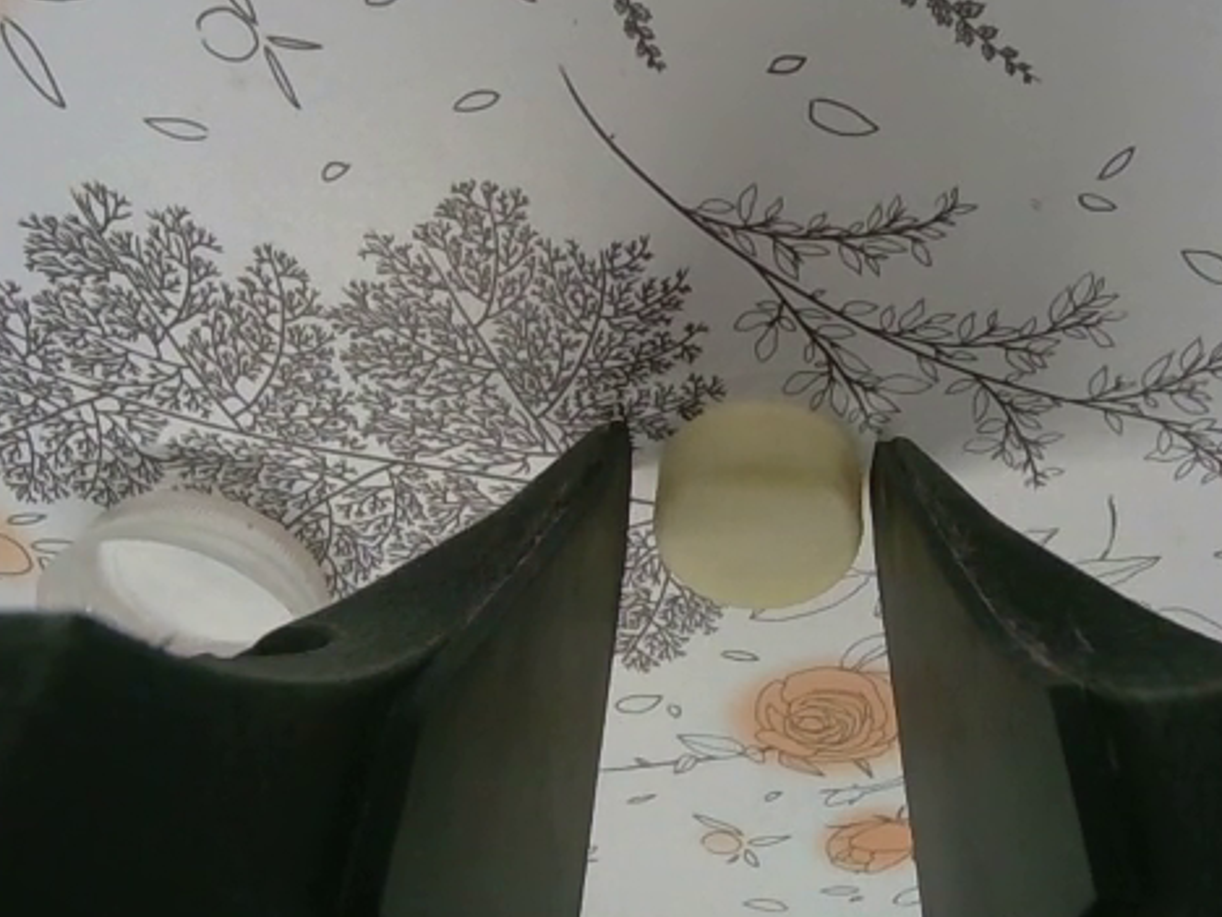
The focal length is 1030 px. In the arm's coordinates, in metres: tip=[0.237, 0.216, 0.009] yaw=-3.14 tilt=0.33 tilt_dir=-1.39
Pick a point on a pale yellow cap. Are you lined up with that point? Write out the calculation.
Pale yellow cap: pixel (758, 489)
Where the gripper would land: (747, 454)
Gap right in the image ≈ 0.002 m
Gap up in the image ≈ 0.000 m
Image right, in the arm's axes = (cos(yaw), sin(yaw)) = (cos(-3.14), sin(-3.14)) = (-1.000, -0.002)
Image up, in the arm's axes = (-sin(yaw), cos(yaw)) = (0.002, -1.000)
Move = gap right × image right + gap up × image up = 0.002 × (-1.000, -0.002) + 0.000 × (0.002, -1.000) = (-0.002, 0.000) m
New position = tip + move = (0.237, 0.216) + (-0.002, 0.000) = (0.235, 0.216) m
Length of the move = √((-0.002)² + 0.000²) = 0.002 m
Lined up (within 0.02 m)? 0.002 < 0.02, so yes
